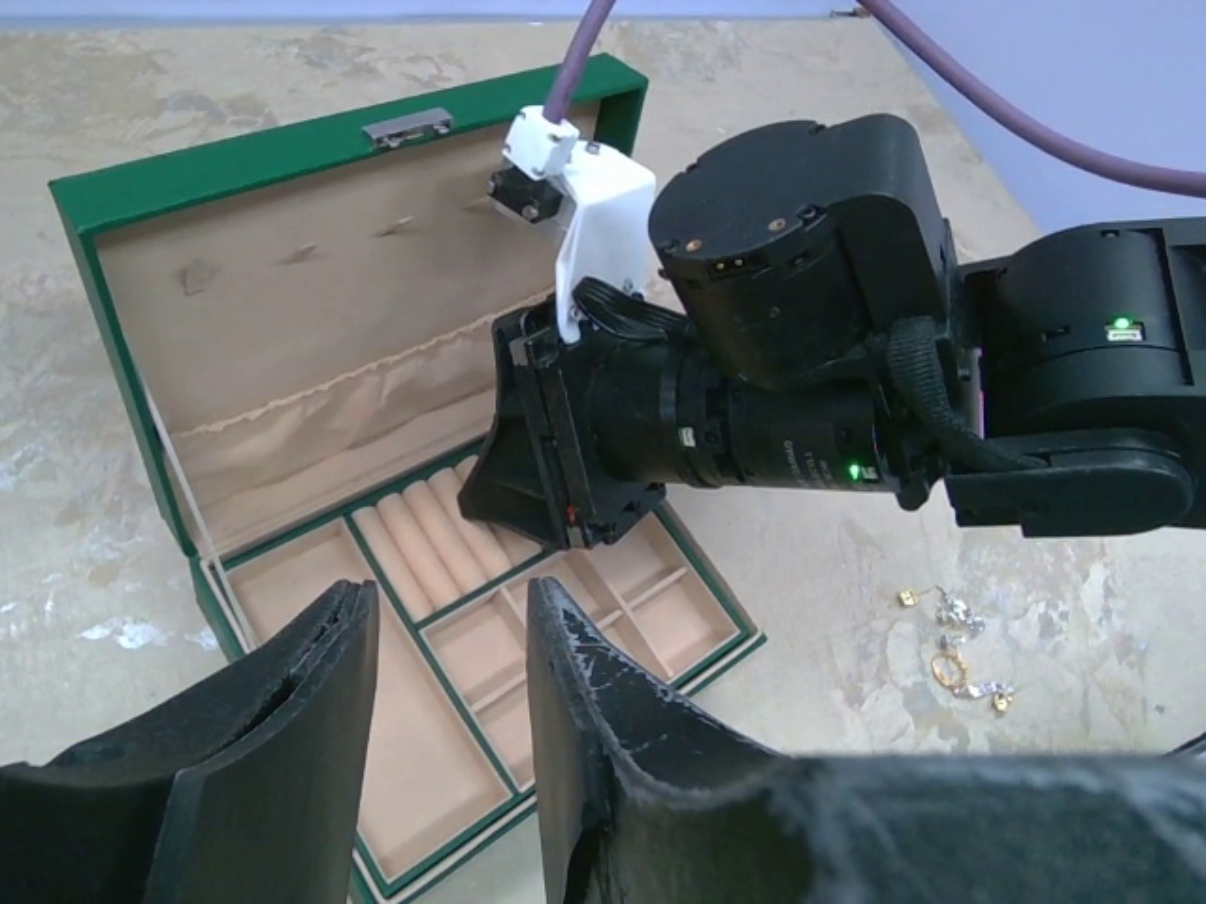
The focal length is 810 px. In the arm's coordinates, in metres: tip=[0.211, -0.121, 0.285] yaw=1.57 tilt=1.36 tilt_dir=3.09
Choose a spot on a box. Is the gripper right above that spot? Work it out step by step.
Box: pixel (306, 262)
Spot straight below the gripper: (340, 795)
Error right in the picture ≈ -0.041 m
Error up in the picture ≈ 0.164 m
Picture right, in the arm's axes = (cos(yaw), sin(yaw)) = (cos(1.57), sin(1.57)) = (0.001, 1.000)
Picture up, in the arm's axes = (-sin(yaw), cos(yaw)) = (-1.000, 0.001)
Move = error right · picture right + error up · picture up = -0.041 · (0.001, 1.000) + 0.164 · (-1.000, 0.001) = (-0.164, -0.041) m
New position = tip + move = (0.211, -0.121) + (-0.164, -0.041) = (0.047, -0.162) m
Length of the move = √((-0.164)² + (-0.041)²) = 0.169 m
Lined up (within 0.02 m)? 0.169 ≥ 0.02, so no
